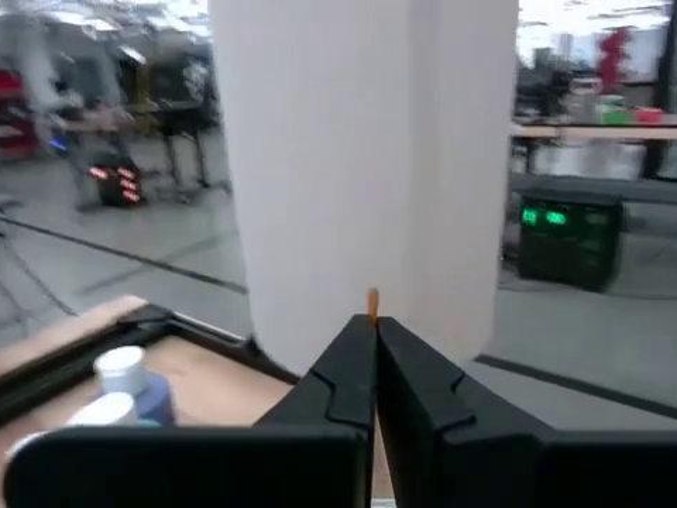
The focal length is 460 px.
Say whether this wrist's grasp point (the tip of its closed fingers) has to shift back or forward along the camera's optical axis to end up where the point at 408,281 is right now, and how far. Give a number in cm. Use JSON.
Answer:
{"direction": "forward", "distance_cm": 11.4}

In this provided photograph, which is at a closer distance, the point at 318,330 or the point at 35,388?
the point at 318,330

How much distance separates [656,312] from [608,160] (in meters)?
1.248

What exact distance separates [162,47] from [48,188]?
6.026 feet

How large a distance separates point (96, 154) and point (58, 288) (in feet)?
6.078

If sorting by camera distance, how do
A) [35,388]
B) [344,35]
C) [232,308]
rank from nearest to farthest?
[344,35] → [35,388] → [232,308]

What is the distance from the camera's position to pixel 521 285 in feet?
8.811

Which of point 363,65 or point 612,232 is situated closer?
point 363,65

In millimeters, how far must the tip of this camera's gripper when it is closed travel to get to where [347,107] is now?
116

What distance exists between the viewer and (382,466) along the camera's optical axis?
36.1cm

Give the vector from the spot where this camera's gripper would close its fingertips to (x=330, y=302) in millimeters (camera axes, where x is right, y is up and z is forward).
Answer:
(-13, -6, 128)

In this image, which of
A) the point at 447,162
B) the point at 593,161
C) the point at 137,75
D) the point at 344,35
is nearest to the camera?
the point at 344,35

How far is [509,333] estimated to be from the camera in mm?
2219

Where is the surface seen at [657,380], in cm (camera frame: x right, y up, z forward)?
(128.0, -50.6, 183.5)

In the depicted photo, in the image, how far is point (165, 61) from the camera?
376.9 centimetres

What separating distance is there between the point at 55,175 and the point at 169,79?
1.609m

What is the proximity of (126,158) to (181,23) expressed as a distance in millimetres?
1304

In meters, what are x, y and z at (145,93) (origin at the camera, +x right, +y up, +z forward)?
(-1.626, 1.351, 3.837)

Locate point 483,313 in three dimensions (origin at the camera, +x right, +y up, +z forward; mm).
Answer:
(81, -34, 258)

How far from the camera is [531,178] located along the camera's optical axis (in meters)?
2.892

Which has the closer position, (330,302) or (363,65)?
(363,65)

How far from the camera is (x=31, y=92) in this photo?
3991mm

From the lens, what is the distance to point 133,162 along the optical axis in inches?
169.54

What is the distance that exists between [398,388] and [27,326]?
2.884 meters

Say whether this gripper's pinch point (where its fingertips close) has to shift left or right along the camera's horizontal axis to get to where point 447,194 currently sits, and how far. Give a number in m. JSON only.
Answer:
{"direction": "right", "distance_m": 0.041}

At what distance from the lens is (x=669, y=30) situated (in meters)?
2.874

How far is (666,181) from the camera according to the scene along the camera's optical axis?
108.01 inches
